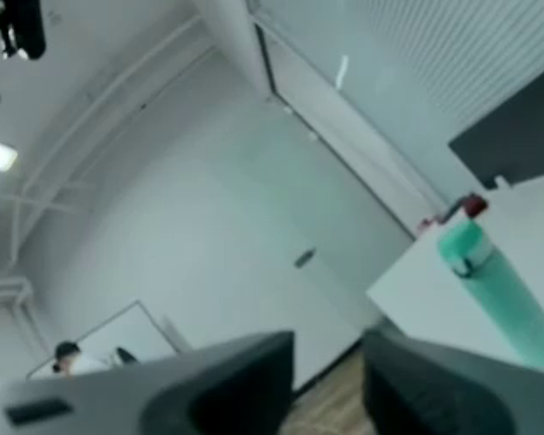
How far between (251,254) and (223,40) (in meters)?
2.10

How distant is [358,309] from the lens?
209.8 centimetres

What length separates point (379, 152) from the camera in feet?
7.86

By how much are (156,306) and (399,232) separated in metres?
2.53

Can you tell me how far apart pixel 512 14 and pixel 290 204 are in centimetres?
197.6

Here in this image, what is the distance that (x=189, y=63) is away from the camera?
2673 millimetres

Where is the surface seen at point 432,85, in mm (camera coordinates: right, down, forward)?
(522, -445, 696)

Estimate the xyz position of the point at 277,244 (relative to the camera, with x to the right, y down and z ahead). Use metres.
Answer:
(0.042, 0.232, 2.247)

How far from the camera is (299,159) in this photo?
2.23 meters

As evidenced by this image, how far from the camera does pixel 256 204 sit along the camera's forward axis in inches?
90.11

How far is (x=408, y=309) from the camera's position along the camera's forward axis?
656mm

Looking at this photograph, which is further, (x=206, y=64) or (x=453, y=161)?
(x=206, y=64)

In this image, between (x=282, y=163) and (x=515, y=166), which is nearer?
(x=515, y=166)

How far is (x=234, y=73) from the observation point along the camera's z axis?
2.66 m

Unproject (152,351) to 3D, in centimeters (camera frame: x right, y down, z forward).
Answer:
(-111.7, 121.3, 221.0)

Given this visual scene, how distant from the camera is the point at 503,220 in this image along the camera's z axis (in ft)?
1.83

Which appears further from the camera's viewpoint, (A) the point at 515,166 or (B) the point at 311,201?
(B) the point at 311,201

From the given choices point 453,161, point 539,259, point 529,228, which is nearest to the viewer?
point 539,259

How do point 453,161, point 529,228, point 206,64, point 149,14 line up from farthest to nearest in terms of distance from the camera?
point 206,64 → point 149,14 → point 453,161 → point 529,228

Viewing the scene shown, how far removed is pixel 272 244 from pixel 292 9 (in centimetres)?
191.3

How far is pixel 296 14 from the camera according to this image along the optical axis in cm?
104.9

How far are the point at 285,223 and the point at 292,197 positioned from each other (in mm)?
232

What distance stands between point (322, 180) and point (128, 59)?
2321 mm
